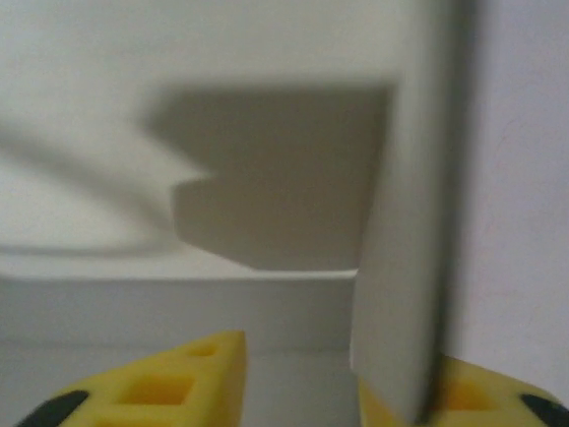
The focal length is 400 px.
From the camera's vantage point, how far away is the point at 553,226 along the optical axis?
0.16m

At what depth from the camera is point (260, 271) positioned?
158mm

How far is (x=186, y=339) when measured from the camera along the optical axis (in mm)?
150

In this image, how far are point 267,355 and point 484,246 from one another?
0.319 feet

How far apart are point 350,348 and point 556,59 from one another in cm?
20.4

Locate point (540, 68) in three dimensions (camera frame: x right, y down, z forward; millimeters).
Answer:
(143, -81, 216)

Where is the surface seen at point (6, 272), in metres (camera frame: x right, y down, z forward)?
(-0.117, 0.025, 0.171)

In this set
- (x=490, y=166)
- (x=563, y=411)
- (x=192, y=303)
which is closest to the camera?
(x=563, y=411)

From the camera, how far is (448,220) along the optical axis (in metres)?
0.17

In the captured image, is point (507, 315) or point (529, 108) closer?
point (507, 315)

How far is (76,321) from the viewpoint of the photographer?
6.17 inches

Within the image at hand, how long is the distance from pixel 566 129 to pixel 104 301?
225 millimetres

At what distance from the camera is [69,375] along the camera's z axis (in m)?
0.15

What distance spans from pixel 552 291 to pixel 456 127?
0.09 meters

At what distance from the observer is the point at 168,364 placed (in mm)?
74

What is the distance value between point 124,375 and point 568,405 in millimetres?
136

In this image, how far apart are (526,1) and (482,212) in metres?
0.18

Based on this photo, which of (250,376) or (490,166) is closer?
(250,376)

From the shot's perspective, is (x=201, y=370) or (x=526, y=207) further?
(x=526, y=207)

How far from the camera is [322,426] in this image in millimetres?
128

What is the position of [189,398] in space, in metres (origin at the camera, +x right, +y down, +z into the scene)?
(-0.015, 0.029, 0.064)

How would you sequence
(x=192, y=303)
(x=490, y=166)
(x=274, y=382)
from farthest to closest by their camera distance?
(x=490, y=166) > (x=192, y=303) > (x=274, y=382)

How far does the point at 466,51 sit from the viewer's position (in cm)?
22.6
